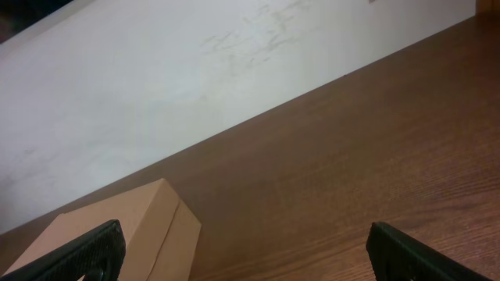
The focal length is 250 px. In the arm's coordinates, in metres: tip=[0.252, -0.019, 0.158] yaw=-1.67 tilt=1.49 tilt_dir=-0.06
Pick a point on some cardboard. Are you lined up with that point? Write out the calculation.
Cardboard: at (158, 222)
Going straight down, the gripper lands: below the image
Error right in the image ≈ -0.159 m
Error up in the image ≈ 0.142 m
Image right, in the arm's axes = (cos(yaw), sin(yaw)) = (cos(-1.67), sin(-1.67)) = (-0.099, -0.995)
Image up, in the arm's axes = (-sin(yaw), cos(yaw)) = (0.995, -0.099)
Move = error right × image right + error up × image up = -0.159 × (-0.099, -0.995) + 0.142 × (0.995, -0.099) = (0.157, 0.144) m
Target = tip + move = (0.252, -0.019) + (0.157, 0.144) = (0.409, 0.125) m
Distance to move = √(0.157² + 0.144²) = 0.213 m
Lined up (within 0.02 m)? 0.213 ≥ 0.02, so no
